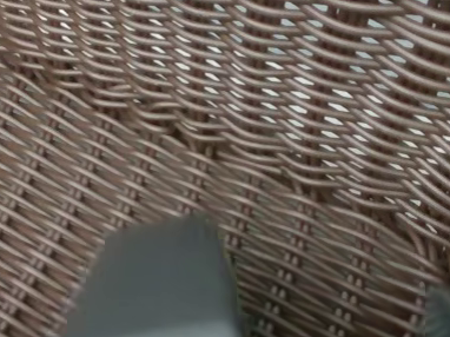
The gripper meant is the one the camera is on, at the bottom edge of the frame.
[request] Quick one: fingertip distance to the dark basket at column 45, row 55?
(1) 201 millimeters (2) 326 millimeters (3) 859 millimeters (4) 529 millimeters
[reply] 1
